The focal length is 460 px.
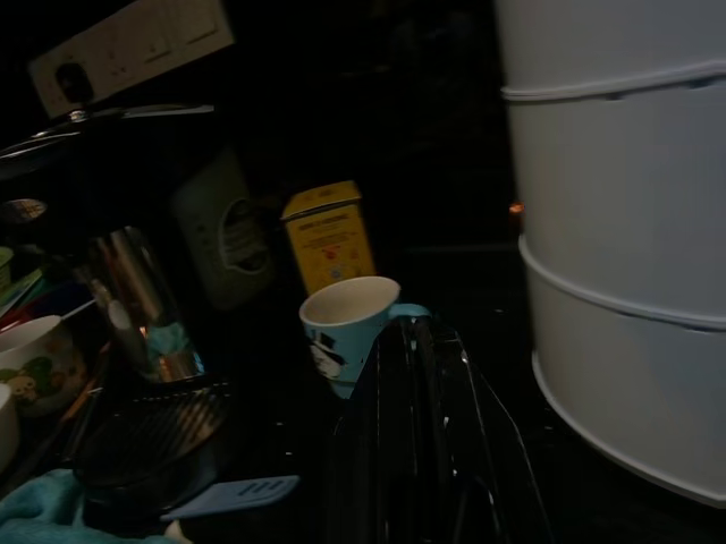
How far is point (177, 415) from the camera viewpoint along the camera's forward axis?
367 mm

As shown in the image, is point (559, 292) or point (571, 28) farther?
point (559, 292)

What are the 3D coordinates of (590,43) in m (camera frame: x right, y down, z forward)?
(0.085, -0.085, 0.175)

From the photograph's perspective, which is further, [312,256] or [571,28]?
[312,256]

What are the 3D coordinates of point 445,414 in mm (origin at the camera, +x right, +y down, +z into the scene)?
(12, 23, 71)

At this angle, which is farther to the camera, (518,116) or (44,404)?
(44,404)

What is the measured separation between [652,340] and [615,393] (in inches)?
1.70

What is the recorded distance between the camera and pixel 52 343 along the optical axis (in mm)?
466

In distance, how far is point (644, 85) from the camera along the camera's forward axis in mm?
166

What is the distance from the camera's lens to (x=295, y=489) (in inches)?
11.96

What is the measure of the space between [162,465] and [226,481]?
4.6 cm

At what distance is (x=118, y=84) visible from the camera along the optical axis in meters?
0.601

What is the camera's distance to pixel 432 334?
0.295 ft

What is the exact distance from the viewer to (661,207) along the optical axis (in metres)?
0.179

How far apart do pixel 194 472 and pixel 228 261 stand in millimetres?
165

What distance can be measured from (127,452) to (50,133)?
0.231 meters

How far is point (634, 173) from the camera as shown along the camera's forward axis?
0.181 metres

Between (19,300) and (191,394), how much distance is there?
23.30 inches

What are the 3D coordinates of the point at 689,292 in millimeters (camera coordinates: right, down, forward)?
(131, 11, 187)

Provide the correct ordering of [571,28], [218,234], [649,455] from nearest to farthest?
1. [571,28]
2. [649,455]
3. [218,234]

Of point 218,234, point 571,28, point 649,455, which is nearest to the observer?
point 571,28

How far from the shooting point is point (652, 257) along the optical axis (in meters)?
0.190

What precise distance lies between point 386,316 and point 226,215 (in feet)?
0.525
